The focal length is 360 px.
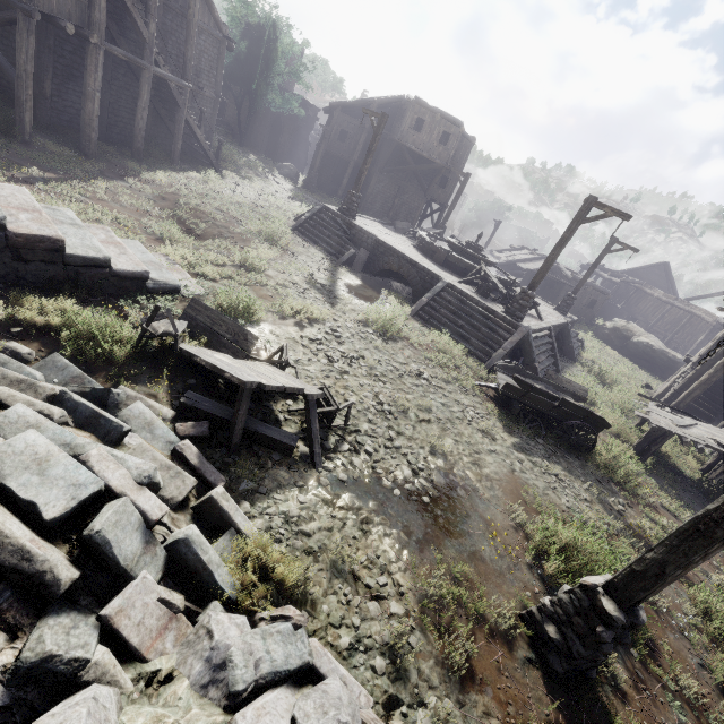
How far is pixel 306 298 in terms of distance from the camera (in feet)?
37.5

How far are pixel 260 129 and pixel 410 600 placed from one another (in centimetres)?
4580

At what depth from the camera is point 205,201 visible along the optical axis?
51.3ft

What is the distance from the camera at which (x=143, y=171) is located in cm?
1593

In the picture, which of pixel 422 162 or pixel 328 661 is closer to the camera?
pixel 328 661

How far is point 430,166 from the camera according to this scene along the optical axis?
30219mm

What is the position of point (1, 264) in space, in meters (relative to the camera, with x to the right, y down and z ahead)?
(-5.91, -1.60, 5.93)

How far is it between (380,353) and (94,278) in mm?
6753

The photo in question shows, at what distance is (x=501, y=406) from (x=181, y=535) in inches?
364

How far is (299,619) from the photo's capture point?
3.66 metres

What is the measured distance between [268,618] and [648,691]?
17.6ft

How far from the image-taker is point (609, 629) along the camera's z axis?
13.6 feet

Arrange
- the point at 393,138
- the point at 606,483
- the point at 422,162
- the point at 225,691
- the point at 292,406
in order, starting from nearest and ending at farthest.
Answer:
the point at 225,691
the point at 292,406
the point at 606,483
the point at 393,138
the point at 422,162

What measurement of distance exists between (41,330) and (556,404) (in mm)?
11447

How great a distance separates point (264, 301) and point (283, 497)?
631 centimetres

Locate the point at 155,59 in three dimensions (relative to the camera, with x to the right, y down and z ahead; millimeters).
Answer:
(-8867, -12996, 15547)

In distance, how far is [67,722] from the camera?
2.19m

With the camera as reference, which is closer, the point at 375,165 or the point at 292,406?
the point at 292,406

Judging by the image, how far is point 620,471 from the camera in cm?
1040

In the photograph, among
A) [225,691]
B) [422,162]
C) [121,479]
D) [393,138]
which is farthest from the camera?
[422,162]

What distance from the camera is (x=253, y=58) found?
99.6 feet

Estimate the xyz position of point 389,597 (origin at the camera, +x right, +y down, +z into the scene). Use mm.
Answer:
(343, 2919, 4480)

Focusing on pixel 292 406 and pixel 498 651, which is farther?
pixel 292 406
